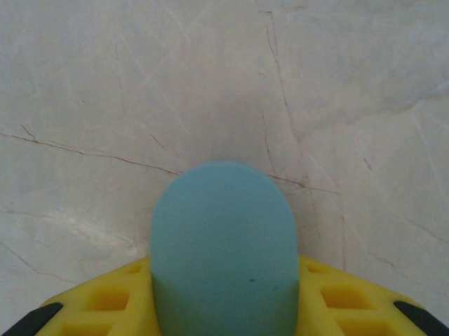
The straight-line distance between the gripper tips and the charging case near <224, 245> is 2.4 cm.
